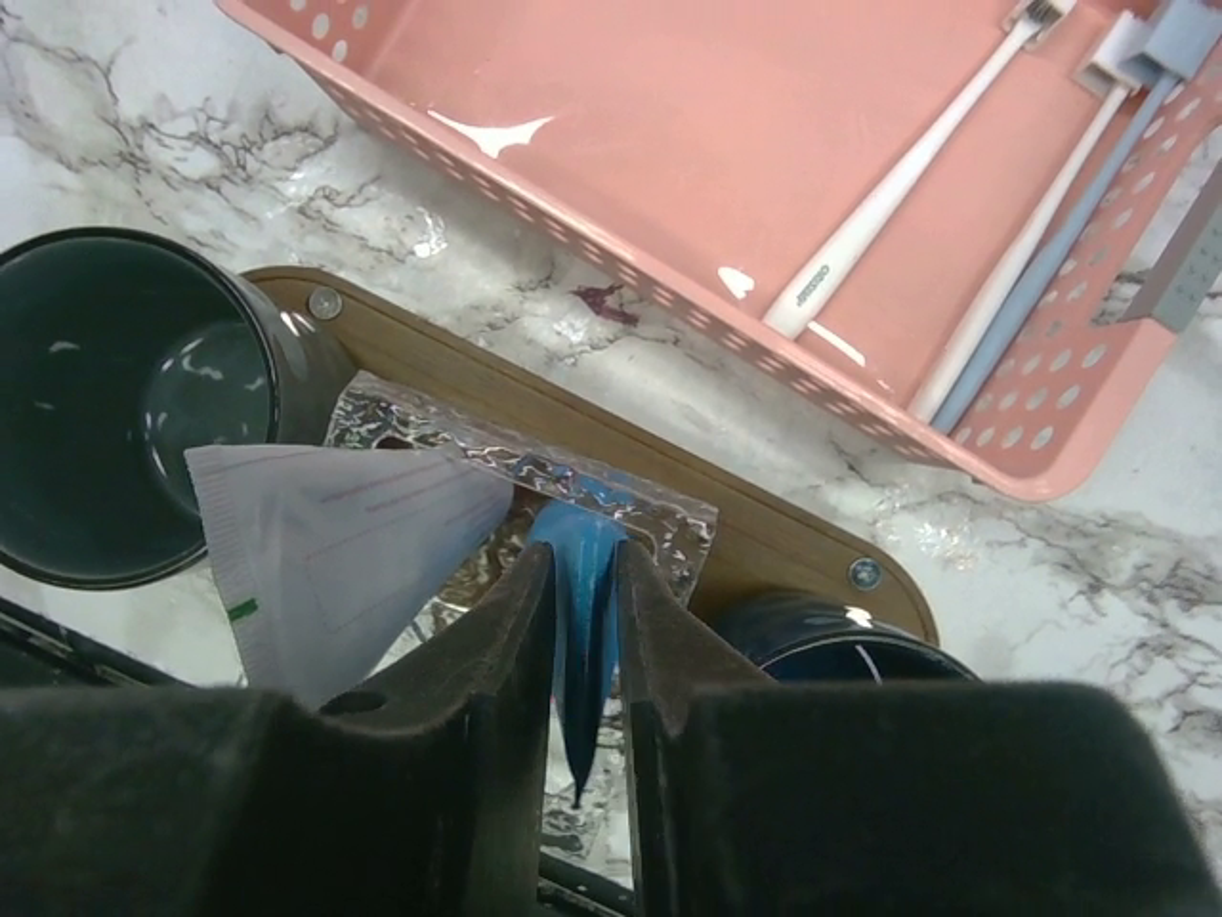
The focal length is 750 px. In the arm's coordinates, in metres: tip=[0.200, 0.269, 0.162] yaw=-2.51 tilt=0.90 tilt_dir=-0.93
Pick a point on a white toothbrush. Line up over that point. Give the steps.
White toothbrush: at (808, 295)
Going straight down, the gripper lands at: (587, 562)
Gap right in the picture ≈ 0.077 m
Gap up in the picture ≈ 0.087 m
Picture right, in the arm's axes = (cos(yaw), sin(yaw)) = (cos(-2.51), sin(-2.51)) = (-0.807, -0.590)
Picture up, in the arm's axes = (-sin(yaw), cos(yaw)) = (0.590, -0.807)
Move = gap right × picture right + gap up × picture up = 0.077 × (-0.807, -0.590) + 0.087 × (0.590, -0.807) = (-0.011, -0.116) m
Target = tip + move = (0.200, 0.269) + (-0.011, -0.116) = (0.189, 0.153) m
Length of the move = √((-0.011)² + (-0.116)²) = 0.117 m
Lined up already (within 0.02 m)? 0.117 ≥ 0.02, so no
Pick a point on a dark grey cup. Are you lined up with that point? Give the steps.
Dark grey cup: at (142, 354)
Going straight down, the gripper lands at: (587, 562)
Gap right in the picture ≈ -0.151 m
Gap up in the picture ≈ 0.062 m
Picture right, in the arm's axes = (cos(yaw), sin(yaw)) = (cos(-2.51), sin(-2.51)) = (-0.807, -0.590)
Picture up, in the arm's axes = (-sin(yaw), cos(yaw)) = (0.590, -0.807)
Move = gap right × picture right + gap up × picture up = -0.151 × (-0.807, -0.590) + 0.062 × (0.590, -0.807) = (0.158, 0.039) m
Target = tip + move = (0.200, 0.269) + (0.158, 0.039) = (0.358, 0.308) m
Length of the move = √(0.158² + 0.039²) = 0.163 m
Lined up (within 0.02 m)? 0.163 ≥ 0.02, so no
